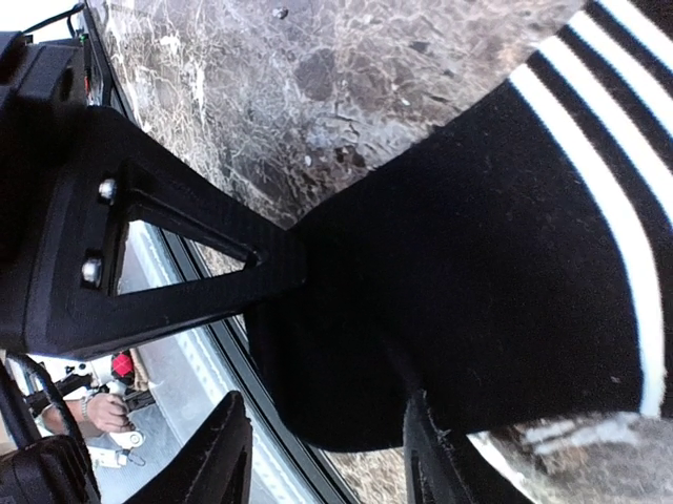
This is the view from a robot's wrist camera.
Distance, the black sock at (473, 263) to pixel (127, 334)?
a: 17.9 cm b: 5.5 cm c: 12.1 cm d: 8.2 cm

d: 8.2 cm

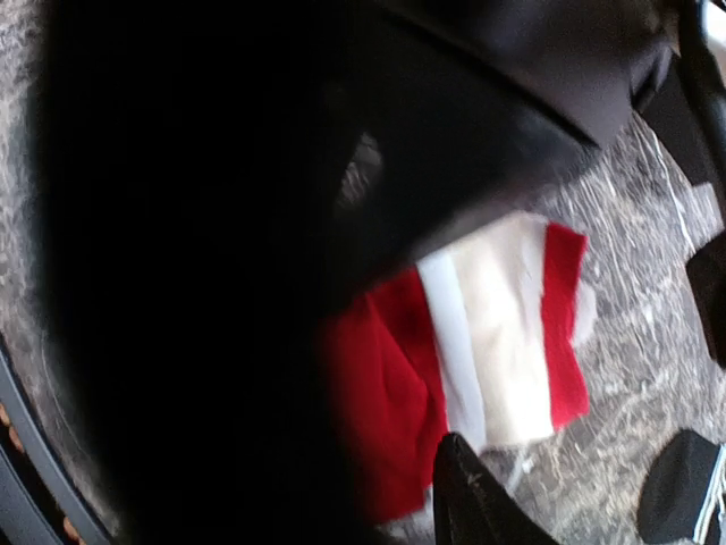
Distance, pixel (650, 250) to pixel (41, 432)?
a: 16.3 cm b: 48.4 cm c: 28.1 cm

c: 28.1 cm

